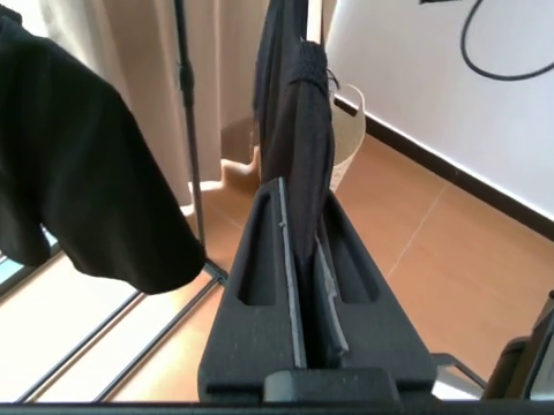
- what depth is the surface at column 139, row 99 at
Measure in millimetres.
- 964 mm from the camera.
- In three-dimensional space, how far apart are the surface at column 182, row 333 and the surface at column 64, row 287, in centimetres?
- About 46.4 cm apart.
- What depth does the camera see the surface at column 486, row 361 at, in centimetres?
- Close to 123.2 cm.
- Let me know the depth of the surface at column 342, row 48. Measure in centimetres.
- 169.2 cm, roughly.
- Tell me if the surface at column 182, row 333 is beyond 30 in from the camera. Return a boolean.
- True
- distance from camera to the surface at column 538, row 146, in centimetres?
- Looks like 138.7 cm.
